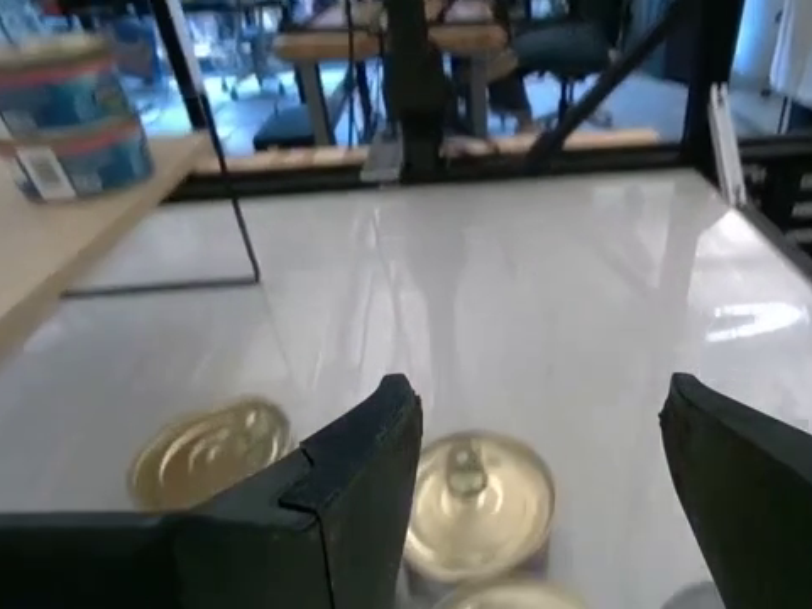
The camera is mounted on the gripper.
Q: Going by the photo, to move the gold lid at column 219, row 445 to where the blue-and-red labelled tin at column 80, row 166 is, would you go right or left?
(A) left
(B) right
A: (A)
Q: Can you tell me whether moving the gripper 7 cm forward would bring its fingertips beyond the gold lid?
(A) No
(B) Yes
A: (A)
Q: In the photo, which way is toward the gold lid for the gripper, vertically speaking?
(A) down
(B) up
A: (A)
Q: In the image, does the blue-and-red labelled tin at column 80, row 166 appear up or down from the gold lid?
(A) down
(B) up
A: (B)
